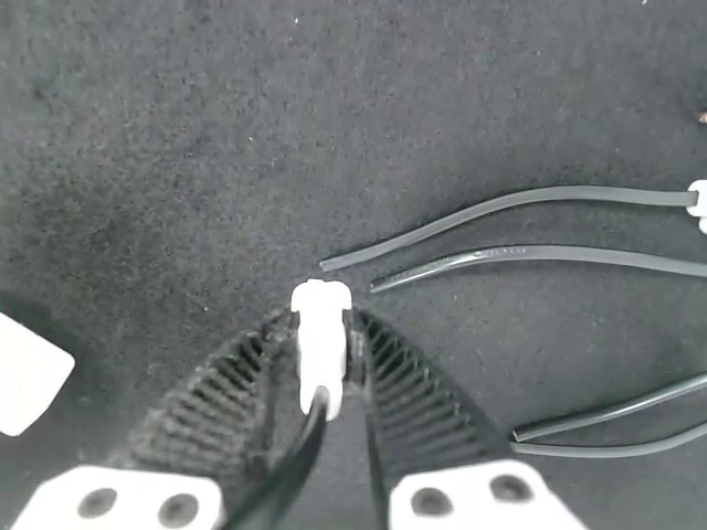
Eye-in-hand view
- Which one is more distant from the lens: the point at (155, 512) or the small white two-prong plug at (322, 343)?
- It would be the small white two-prong plug at (322, 343).
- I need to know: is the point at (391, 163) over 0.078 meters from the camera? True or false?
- true
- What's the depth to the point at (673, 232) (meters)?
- The camera is 0.179 meters from the point at (673, 232).
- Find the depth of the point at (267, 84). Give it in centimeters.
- About 16.1 centimeters from the camera.
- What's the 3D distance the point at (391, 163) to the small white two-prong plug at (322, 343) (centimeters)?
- Looks like 7.4 centimeters.
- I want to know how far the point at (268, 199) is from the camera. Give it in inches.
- That's 6.8 inches.
